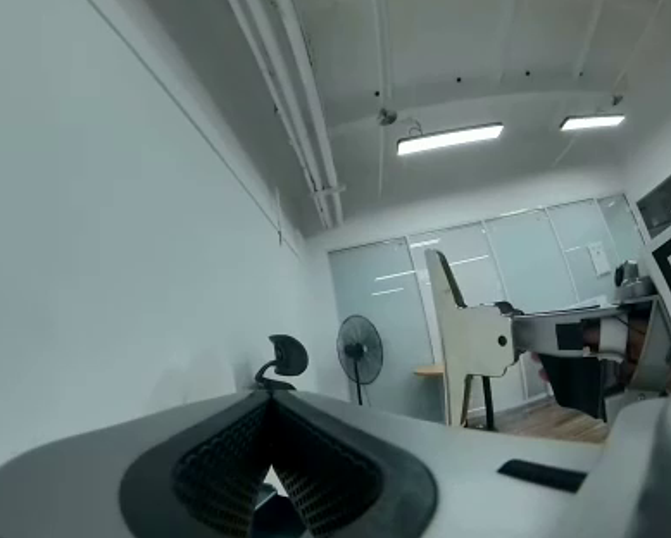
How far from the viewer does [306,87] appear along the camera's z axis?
1590 mm

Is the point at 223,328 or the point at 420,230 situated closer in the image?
the point at 223,328

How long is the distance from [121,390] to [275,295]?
137.9cm

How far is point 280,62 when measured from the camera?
1364 millimetres

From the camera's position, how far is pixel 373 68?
8.339 ft

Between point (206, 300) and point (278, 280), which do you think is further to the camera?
point (278, 280)

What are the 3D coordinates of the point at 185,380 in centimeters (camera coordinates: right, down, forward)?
(-46.3, 36.4, 70.4)

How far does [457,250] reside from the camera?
356.3 centimetres

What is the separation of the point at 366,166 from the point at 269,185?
6.412ft

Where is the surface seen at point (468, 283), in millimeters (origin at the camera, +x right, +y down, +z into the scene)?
(1790, 198, 3457)

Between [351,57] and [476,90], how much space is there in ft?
5.93

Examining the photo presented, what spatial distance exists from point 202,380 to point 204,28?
228.8cm

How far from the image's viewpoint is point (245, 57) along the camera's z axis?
1.91 m

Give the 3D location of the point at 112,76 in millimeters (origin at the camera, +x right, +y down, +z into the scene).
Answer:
(-675, -630, 519)

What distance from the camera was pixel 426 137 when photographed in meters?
2.55

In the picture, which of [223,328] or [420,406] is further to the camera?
[420,406]

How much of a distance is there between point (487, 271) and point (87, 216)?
13.365 feet

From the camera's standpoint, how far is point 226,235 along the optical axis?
1.23 m

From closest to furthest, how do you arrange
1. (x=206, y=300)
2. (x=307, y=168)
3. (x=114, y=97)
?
(x=114, y=97) < (x=206, y=300) < (x=307, y=168)

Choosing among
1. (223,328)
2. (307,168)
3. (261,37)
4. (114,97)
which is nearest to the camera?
(114,97)

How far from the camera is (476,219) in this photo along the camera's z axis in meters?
3.67

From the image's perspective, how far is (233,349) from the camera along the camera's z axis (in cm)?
108.3

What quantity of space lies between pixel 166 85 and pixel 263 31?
73.5 cm
